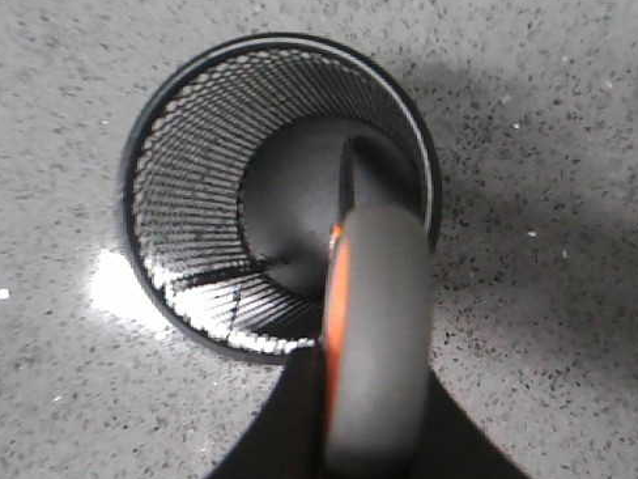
How far off is point (8, 87) from whoever took this picture in m? Digits only.
0.296
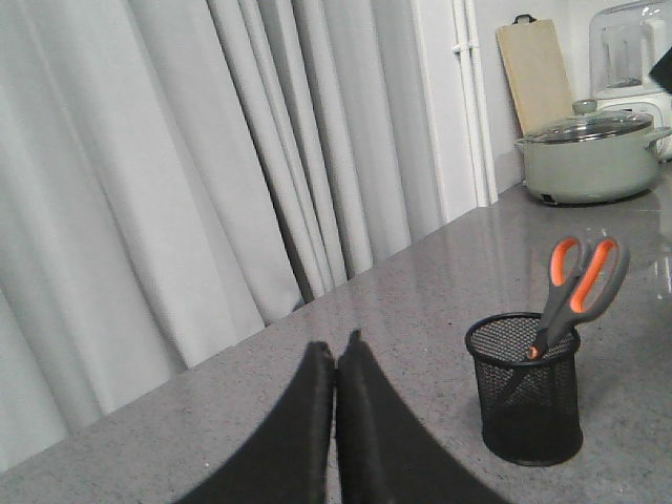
How far off is point (566, 385) from whoever took this picture in m? Digits only.
0.406
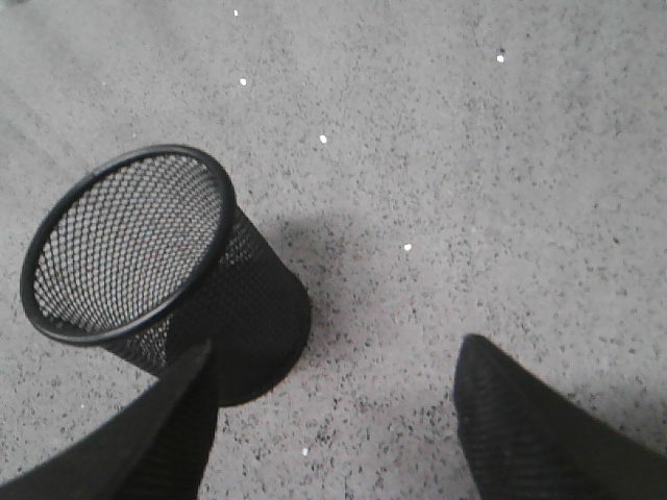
How far off is point (452, 299) from whoever took this picture in m? Digits only.
0.244
